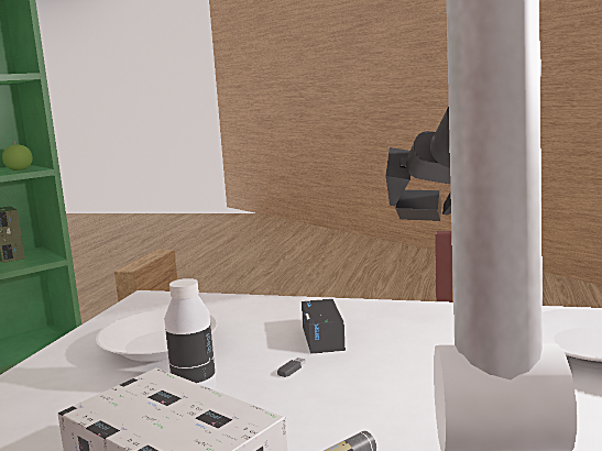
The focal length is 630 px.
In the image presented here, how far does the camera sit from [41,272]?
2.053m

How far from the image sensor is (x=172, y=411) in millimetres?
520

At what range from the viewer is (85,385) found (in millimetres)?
719

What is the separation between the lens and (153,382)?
0.576m

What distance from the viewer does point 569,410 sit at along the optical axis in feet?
1.040

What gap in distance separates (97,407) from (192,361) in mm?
147

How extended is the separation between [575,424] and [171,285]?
44.9 centimetres

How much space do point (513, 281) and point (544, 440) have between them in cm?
8.3

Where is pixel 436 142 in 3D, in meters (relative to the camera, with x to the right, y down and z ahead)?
(0.145, -0.089, 0.676)

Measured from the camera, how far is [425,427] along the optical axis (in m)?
0.592

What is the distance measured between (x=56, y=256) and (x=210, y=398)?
1512 mm

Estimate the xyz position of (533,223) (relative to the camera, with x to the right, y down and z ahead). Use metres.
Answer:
(0.118, -0.001, 0.322)

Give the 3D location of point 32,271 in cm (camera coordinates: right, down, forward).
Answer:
(-77.3, 13.1, 179.8)

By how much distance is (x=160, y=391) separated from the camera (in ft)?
1.830

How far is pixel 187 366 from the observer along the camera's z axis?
0.670m

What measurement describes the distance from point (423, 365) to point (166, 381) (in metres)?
0.300

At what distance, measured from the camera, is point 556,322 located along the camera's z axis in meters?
0.795

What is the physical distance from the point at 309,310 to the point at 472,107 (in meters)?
0.521
